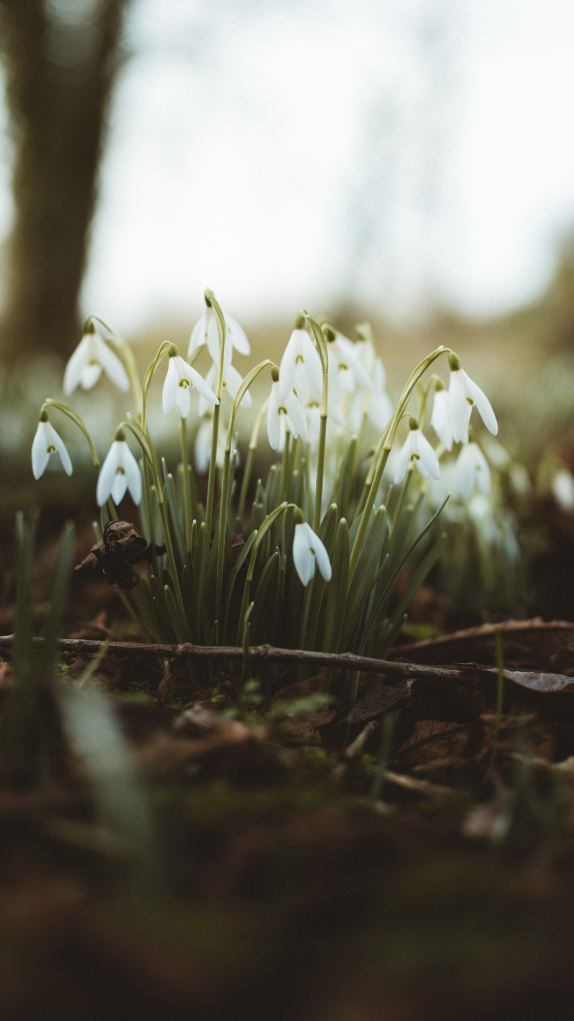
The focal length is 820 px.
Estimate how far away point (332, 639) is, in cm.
28.0
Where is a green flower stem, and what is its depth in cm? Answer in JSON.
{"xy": [226, 480], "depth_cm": 27.4}
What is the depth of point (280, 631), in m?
0.29
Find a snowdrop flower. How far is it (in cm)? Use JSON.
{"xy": [467, 401], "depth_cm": 27.1}
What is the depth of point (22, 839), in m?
0.18
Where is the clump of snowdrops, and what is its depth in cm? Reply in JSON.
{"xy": [301, 503], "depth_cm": 30.2}
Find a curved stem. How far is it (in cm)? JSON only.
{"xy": [387, 451], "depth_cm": 26.9}
